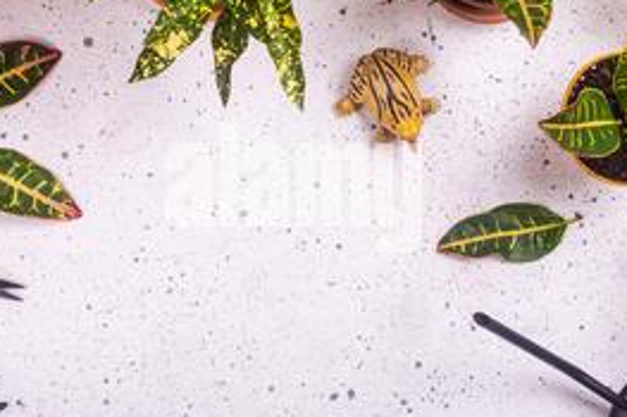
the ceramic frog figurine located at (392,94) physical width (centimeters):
7.2
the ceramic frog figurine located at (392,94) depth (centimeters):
130.4
